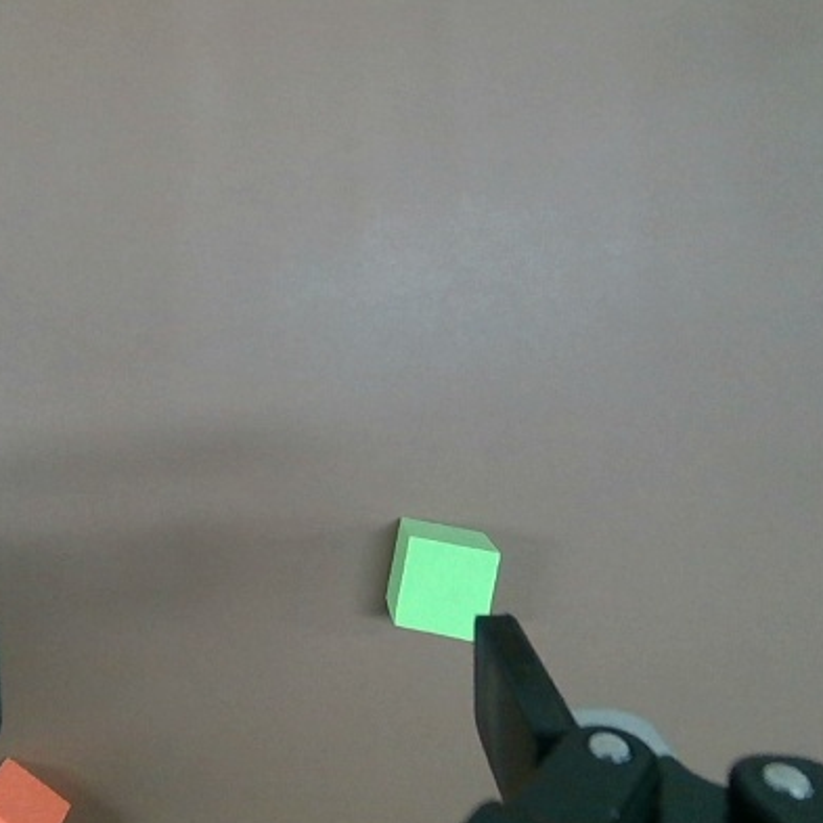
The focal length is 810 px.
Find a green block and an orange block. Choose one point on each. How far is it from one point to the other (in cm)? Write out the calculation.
Green block: pixel (442, 576), depth ≈ 52.7 cm
Orange block: pixel (15, 803), depth ≈ 55.2 cm
Offset across the image ≈ 33.2 cm
Depth offset = 55.2 − 52.7 = 2.5 cm
Total distance = √(offset across the image² + depth offset²) = √(33.2² + 2.5²) = 33.3 cm
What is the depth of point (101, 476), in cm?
59.1
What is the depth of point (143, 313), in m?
0.592
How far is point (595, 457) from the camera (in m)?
0.579
